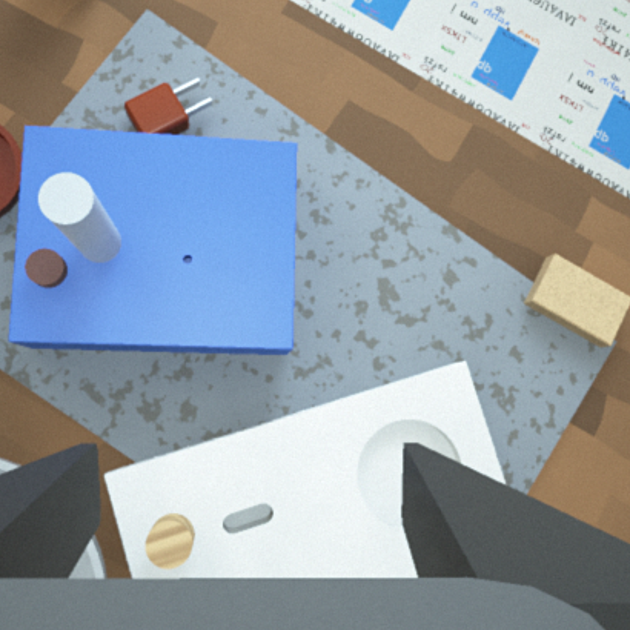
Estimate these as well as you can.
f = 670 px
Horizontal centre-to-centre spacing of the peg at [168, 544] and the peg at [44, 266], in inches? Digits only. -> 5.4
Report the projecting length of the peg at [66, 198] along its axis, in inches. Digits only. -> 2.7
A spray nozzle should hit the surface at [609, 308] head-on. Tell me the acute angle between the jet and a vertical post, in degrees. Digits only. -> 0
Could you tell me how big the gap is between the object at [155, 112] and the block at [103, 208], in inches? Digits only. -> 0.2
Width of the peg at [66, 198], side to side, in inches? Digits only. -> 0.8
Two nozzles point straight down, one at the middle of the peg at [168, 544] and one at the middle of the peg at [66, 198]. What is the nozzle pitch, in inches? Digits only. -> 5.6
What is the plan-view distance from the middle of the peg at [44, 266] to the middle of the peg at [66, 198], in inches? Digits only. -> 1.0
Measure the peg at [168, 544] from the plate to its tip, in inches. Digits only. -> 0.8
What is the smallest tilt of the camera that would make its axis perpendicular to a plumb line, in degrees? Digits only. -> 79
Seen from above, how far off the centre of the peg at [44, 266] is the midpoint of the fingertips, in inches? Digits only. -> 4.6
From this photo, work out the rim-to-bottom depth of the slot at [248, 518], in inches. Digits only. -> 0.6
